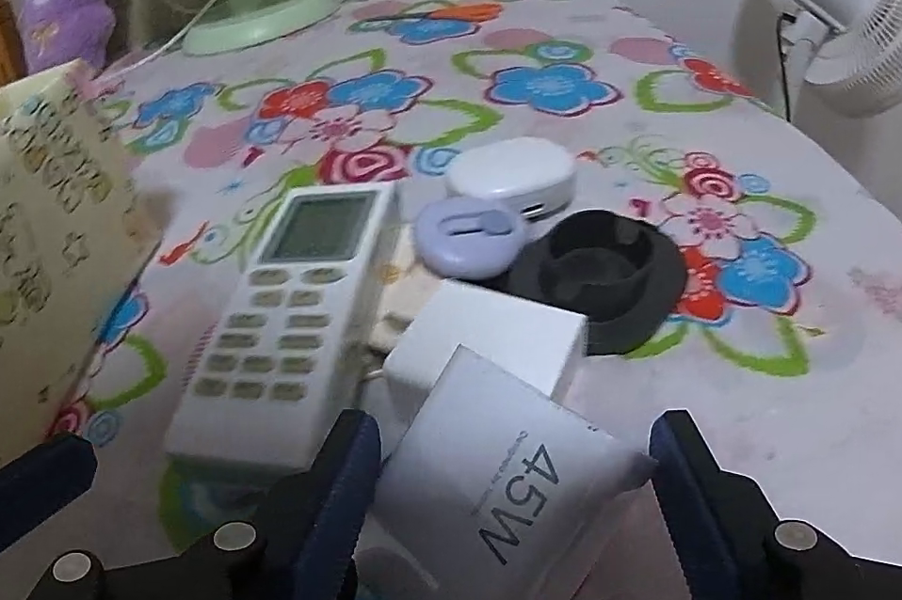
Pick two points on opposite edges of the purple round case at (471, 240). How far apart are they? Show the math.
Actual size: about 4.0 cm
Edges: (413, 231), (522, 248)
Size in the image = sqrt((522 - 413)^2 + (248 - 231)^2) = 110 px
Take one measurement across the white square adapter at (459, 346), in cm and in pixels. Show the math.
Actual size: about 5.5 cm
Edges: (387, 356), (587, 329)
Size in the image = sqrt((587 - 387)^2 + (356 - 329)^2) = 202 px
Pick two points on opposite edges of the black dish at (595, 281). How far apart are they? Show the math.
Actual size: about 5.1 cm
Edges: (546, 234), (663, 321)
Size in the image = sqrt((663 - 546)^2 + (321 - 234)^2) = 146 px
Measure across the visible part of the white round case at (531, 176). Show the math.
Actual size: about 5.2 cm
Edges: (460, 154), (575, 191)
Size in the image = sqrt((575 - 460)^2 + (191 - 154)^2) = 121 px
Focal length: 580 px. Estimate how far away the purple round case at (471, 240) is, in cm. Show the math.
Distance from the camera = focal length * actual size / size in the image = 580 * 4.0 / 110 = 21.1 cm
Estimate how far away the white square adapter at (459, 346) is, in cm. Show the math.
Distance from the camera = focal length * actual size / size in the image = 580 * 5.5 / 202 = 15.8 cm
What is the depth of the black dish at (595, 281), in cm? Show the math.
Distance from the camera = focal length * actual size / size in the image = 580 * 5.1 / 146 = 20.3 cm
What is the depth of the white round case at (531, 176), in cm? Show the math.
Distance from the camera = focal length * actual size / size in the image = 580 * 5.2 / 121 = 24.9 cm
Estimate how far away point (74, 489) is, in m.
0.118
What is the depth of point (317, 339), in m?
0.152
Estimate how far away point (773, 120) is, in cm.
30.8
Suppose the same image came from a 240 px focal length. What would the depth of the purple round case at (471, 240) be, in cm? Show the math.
Distance from the camera = focal length * actual size / size in the image = 240 * 4.0 / 110 = 8.7 cm
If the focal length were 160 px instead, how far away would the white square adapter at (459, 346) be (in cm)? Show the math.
Distance from the camera = focal length * actual size / size in the image = 160 * 5.5 / 202 = 4.4 cm
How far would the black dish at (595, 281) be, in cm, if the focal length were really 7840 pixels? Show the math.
Distance from the camera = focal length * actual size / size in the image = 7840 * 5.1 / 146 = 273.9 cm
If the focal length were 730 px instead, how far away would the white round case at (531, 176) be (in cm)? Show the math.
Distance from the camera = focal length * actual size / size in the image = 730 * 5.2 / 121 = 31.4 cm
